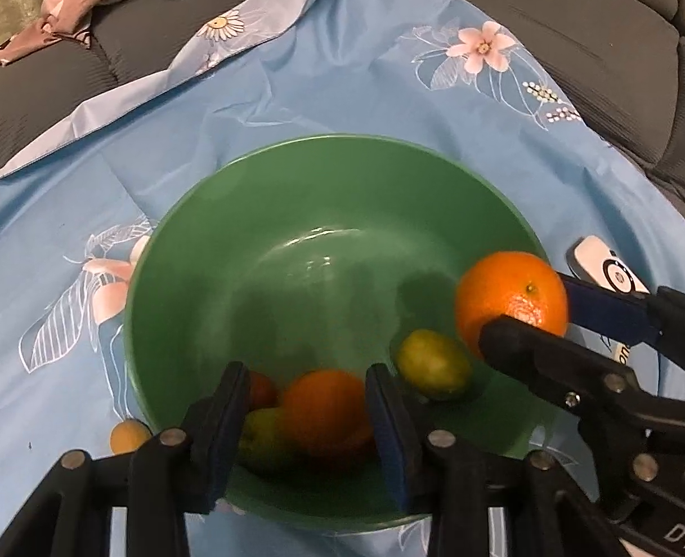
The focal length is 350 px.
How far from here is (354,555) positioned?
13.6cm

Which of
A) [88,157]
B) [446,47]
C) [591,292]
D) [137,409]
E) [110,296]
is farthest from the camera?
[446,47]

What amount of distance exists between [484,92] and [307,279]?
40.9 cm

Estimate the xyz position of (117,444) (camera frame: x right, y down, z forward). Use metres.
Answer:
(-0.127, 0.096, 0.150)

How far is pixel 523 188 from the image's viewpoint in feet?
1.032

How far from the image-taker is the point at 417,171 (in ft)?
0.671

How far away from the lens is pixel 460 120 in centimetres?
38.8

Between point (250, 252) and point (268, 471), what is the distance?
0.444 feet

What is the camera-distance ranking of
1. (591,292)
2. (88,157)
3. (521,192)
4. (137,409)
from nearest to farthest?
(591,292) → (137,409) → (521,192) → (88,157)

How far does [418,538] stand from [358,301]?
0.149 metres

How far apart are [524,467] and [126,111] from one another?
0.517 metres

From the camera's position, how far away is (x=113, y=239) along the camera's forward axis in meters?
0.241

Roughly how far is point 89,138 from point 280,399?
429 mm

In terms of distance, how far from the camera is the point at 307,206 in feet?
0.744

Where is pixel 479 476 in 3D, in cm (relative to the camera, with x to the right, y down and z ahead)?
(3.1, 4.3, 6.2)

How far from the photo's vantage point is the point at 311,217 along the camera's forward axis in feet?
0.762

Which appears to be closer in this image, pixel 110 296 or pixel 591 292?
pixel 591 292

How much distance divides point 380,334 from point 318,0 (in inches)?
20.23

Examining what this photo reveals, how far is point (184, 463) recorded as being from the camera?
0.066 meters

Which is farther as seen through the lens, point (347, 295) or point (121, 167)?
point (121, 167)

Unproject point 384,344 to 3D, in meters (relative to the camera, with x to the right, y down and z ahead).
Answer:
(0.026, 0.040, 0.207)

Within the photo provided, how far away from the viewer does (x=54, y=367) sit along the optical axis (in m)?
0.180

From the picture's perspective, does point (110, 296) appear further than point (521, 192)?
No
